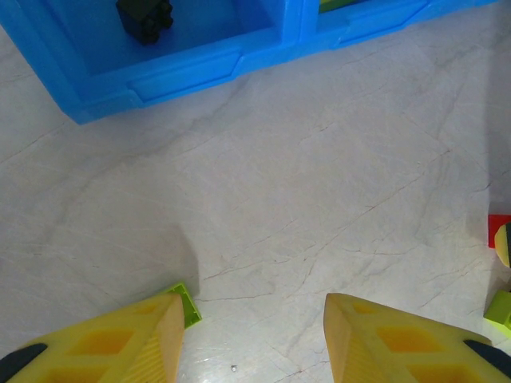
[request] Were the wrist camera rolled upside down about its lens axis, would the black block at column 144, row 17 show up to the right or left of the lime-green lego at column 497, row 314? Return JSON.
[reply] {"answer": "right"}
[request] If this photo were flipped vertically, would the black block at column 144, row 17 appear on the left or right side of the gripper? Return JSON.
[reply] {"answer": "left"}
[request] If the left side of the image is trimmed away right up to the gripper, is the lime-green lego at column 497, row 314 removed? Return JSON.
[reply] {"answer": "no"}
[request] When a scanner sweeps this picture from top to bottom, does it reach the lime-green lego at column 497, row 314 later than the black block at column 144, row 17? Return JSON.
[reply] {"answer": "yes"}
